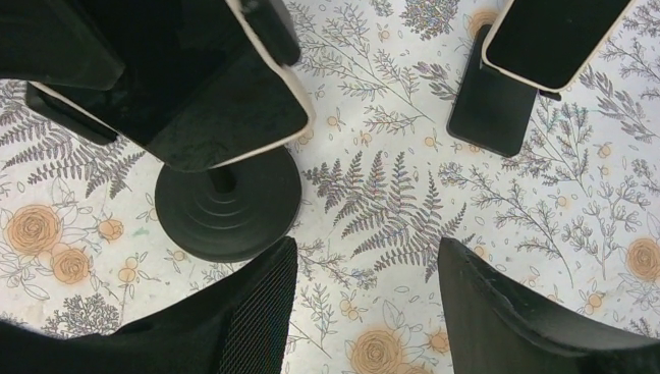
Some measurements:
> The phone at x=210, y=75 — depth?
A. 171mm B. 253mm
A.
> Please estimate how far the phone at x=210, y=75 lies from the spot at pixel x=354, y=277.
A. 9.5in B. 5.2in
A.
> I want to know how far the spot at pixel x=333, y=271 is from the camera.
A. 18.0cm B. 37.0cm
B.
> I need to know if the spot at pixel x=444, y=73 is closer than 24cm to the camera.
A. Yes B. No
B.
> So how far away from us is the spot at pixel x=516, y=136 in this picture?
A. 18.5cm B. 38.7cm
B.
